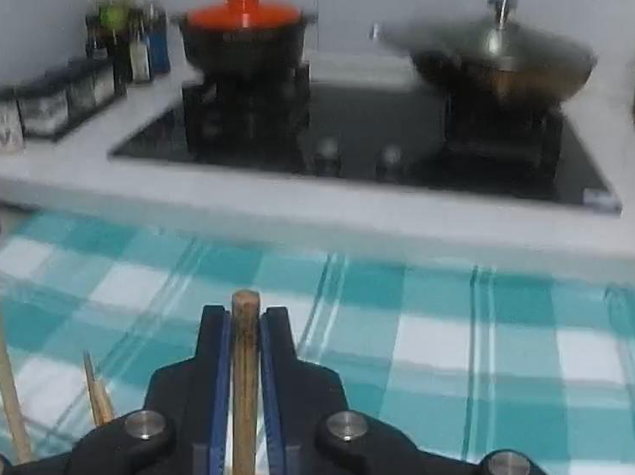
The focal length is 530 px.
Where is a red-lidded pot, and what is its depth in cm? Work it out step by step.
Pixel: (238, 38)
Edges: (180, 28), (303, 39)
Span in the image = √((303 − 180)² + (39 − 28)²) = 123 px
Actual span ≈ 20.3 cm
Depth = focal length × actual span ÷ span in the image = 530 × 20.3 ÷ 123 = 87.5 cm
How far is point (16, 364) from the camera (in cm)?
48.5
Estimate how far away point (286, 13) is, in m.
0.823
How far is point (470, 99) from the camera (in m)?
0.711
